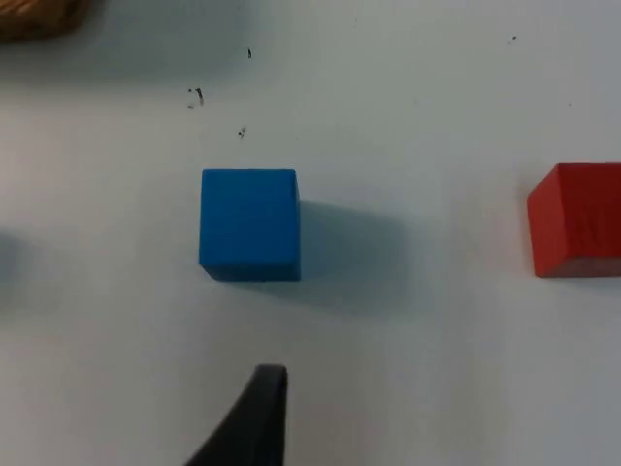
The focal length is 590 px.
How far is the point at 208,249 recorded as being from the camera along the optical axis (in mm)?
300

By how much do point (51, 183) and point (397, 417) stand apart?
9.76 inches

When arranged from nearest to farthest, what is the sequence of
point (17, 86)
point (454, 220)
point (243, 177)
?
point (243, 177) < point (454, 220) < point (17, 86)

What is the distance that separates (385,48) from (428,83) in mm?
37

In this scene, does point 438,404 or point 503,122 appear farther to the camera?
point 503,122

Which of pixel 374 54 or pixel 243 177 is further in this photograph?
pixel 374 54

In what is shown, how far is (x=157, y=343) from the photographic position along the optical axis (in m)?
0.337

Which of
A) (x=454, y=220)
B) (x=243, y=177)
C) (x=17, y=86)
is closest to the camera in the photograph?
(x=243, y=177)

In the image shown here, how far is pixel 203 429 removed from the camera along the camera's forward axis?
1.062ft

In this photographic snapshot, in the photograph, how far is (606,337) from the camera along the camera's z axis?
327 millimetres

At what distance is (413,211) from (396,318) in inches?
2.58

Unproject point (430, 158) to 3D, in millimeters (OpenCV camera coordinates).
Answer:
(73, -56, 359)

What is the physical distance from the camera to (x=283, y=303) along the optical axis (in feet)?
1.115

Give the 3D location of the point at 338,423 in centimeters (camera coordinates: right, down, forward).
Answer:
(1.6, 9.4, 32.1)

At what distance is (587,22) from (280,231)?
0.247m

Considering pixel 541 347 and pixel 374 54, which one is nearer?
pixel 541 347

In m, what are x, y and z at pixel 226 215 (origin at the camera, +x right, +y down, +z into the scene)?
(-0.043, -0.018, 0.304)

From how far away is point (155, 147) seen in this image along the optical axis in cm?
36.9

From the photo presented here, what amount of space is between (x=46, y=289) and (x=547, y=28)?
347mm

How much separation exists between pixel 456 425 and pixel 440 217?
117mm

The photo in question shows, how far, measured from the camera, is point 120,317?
13.47 inches

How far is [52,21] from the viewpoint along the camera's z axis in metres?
0.369

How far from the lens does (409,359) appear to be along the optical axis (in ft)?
1.077
